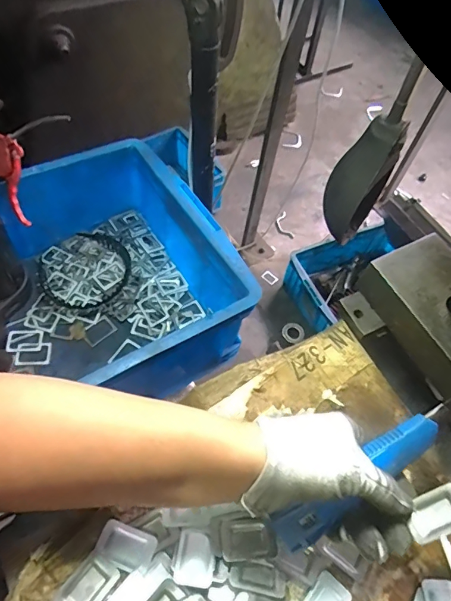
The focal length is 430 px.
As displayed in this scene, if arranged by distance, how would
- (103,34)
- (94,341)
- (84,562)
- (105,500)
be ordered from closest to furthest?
(105,500), (84,562), (94,341), (103,34)

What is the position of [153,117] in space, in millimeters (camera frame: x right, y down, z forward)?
(-247, -631, 1492)

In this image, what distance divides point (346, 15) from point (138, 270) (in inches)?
84.77

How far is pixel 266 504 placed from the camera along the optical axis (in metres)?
0.266

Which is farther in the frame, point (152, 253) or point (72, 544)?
point (152, 253)

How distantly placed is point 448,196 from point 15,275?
65.26 inches

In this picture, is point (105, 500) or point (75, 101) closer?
point (105, 500)

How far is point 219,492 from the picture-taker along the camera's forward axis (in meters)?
0.262

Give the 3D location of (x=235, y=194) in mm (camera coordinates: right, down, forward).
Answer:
(36, -390, 1589)

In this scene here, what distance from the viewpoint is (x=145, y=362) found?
49.5cm

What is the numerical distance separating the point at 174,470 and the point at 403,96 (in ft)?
1.473

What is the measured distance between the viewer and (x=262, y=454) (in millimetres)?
256

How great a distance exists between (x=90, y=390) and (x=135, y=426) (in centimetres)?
4.2

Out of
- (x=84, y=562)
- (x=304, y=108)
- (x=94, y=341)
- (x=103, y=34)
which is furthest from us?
(x=304, y=108)

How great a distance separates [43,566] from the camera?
29.2 cm

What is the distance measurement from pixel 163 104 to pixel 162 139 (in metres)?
0.123

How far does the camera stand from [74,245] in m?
0.727

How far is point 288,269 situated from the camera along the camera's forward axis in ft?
4.499

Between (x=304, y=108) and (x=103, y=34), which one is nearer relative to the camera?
(x=103, y=34)

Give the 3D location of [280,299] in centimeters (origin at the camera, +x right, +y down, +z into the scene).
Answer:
(18.6, -0.3, 146.0)

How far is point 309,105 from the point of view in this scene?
1.875 metres

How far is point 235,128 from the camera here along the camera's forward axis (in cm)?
172.7

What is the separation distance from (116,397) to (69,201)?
495mm
